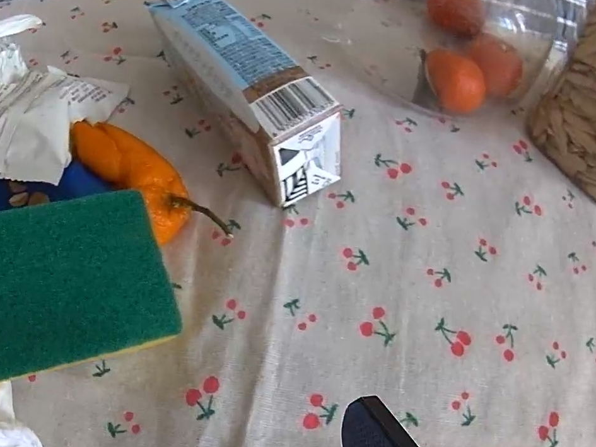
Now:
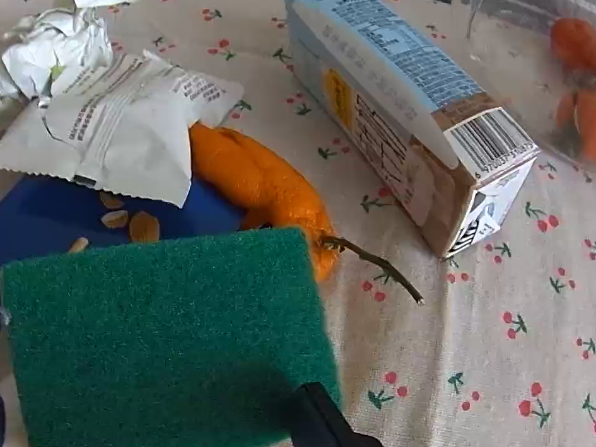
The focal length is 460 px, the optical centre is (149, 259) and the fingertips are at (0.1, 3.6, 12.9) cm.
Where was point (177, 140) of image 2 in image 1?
[57, 136]
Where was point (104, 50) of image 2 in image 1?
[18, 68]
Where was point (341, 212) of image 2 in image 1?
[197, 178]
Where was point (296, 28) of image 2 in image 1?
[160, 33]
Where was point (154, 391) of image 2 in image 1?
[24, 307]
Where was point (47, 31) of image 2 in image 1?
out of view
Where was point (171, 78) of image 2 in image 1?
[61, 87]
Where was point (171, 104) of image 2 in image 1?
[56, 109]
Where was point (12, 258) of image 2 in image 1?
out of view
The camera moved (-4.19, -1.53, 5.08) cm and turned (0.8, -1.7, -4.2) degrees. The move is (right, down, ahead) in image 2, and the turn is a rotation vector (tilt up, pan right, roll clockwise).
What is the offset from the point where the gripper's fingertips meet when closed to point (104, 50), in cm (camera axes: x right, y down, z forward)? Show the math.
Match in image 1: (18, 68)
Lens distortion: too large to triangulate
Depth by eye: about 20.0 cm
Right of the camera: about -2.1 cm
Down from the camera: about -9.9 cm
From the fingertips = (right, down, depth) - fingertips = (-2.1, -9.9, 20.0) - (0.1, 3.6, 12.9) = (-2.2, -13.5, 7.1) cm
Would the fingertips close on that exact spot? no
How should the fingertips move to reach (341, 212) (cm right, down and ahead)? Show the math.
Match in image 1: (197, 178)
Lens distortion: too large to triangulate
Depth by eye: about 16.7 cm
Right of the camera: about 7.4 cm
Down from the camera: about -1.9 cm
From the fingertips = (right, down, depth) - fingertips = (7.4, -1.9, 16.7) - (0.1, 3.6, 12.9) = (7.3, -5.5, 3.8) cm
Would the fingertips close on that exact spot? no
